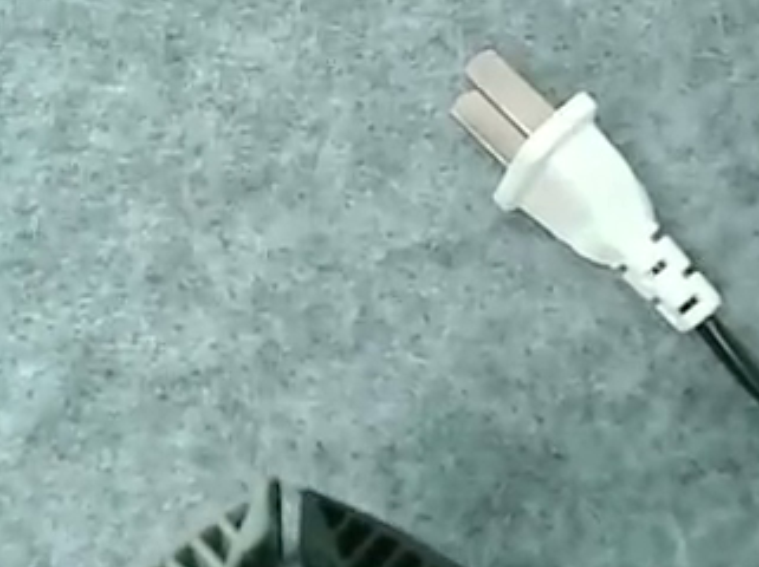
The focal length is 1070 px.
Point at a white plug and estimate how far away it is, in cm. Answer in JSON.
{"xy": [568, 180], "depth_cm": 15.0}
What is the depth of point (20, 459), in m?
0.161
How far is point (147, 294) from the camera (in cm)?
16.7
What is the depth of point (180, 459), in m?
0.159
